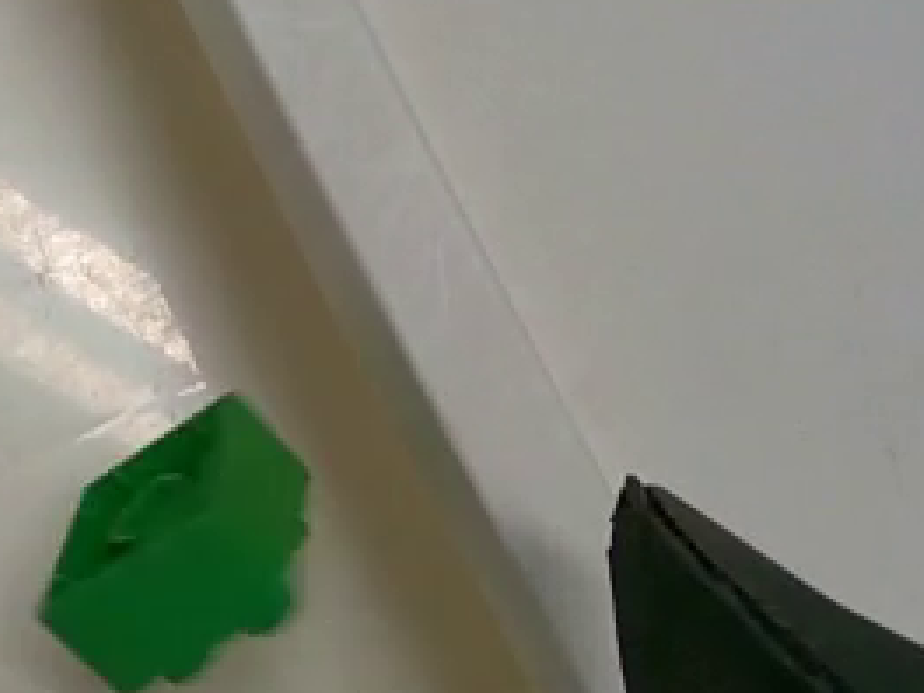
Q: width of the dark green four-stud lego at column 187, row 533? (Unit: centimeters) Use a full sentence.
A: In reality, the dark green four-stud lego at column 187, row 533 is 3.3 centimeters wide.
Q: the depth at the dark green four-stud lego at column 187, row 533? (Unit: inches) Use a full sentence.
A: The dark green four-stud lego at column 187, row 533 appears at a camera distance of 8.4 inches.
